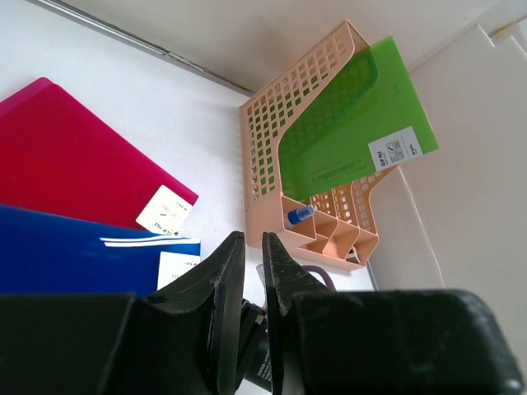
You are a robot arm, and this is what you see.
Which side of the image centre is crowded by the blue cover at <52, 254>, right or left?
left
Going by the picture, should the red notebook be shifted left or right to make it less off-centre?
right
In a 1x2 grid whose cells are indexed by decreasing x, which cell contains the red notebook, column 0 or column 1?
column 1
